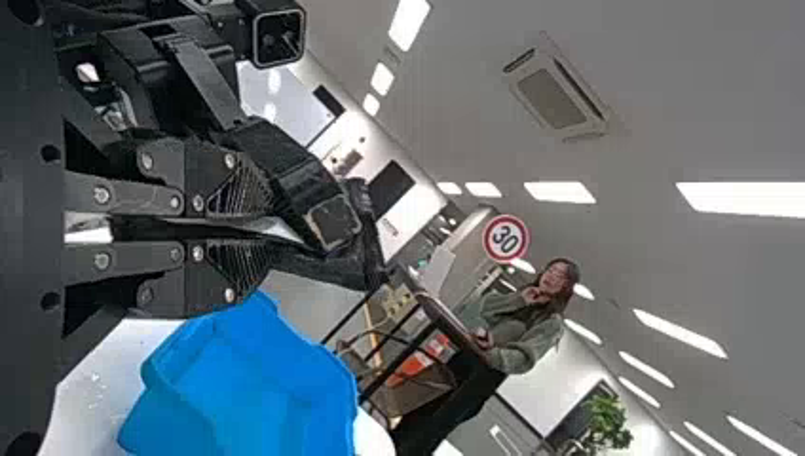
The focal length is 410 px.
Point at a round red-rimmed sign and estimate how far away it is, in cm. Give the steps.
Location: (507, 236)
Opposite edges: (505, 215), (505, 261)
Size in the image = 261 - 215 = 46 px
True size ~ 44.7 cm
Depth = focal length * true size / size in the image = 410 * 44.7 / 46 = 398.4 cm
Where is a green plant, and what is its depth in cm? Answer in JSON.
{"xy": [608, 436], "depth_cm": 655.7}
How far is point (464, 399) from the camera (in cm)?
201.0
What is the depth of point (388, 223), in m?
7.205
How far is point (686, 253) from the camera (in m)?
3.405
